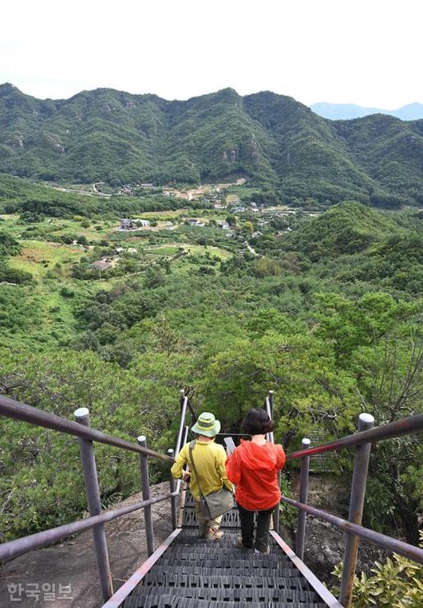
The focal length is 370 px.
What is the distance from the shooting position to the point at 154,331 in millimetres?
18047

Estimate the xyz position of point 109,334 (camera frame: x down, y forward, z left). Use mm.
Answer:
(2053, 24828, 6889)

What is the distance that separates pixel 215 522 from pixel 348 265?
104 ft

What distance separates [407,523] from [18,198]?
7506 centimetres

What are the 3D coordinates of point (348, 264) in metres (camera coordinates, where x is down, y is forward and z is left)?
(-3.49, 32.69, -12.20)

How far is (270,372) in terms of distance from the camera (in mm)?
7309

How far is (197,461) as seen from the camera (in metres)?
2.94

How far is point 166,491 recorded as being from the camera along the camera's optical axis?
4930mm

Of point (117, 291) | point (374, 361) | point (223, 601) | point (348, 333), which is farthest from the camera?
point (117, 291)

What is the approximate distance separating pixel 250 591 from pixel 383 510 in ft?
13.6

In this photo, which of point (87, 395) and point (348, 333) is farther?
point (348, 333)

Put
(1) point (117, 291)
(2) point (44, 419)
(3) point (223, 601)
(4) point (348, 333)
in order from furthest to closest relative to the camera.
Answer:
(1) point (117, 291) > (4) point (348, 333) > (3) point (223, 601) > (2) point (44, 419)

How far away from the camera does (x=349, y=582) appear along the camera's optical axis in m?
1.66

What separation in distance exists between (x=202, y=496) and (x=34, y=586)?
1348 mm

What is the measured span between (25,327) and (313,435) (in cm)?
2563

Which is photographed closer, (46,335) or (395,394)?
(395,394)

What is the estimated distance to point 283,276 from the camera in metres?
33.4

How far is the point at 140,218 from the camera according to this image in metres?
68.4

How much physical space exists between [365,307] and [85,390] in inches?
295

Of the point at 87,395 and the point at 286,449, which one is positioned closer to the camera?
the point at 87,395

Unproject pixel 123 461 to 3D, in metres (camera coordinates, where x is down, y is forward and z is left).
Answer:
(2.15, 5.00, 1.20)

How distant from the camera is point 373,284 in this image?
25.2m

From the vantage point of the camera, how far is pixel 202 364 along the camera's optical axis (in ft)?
28.9
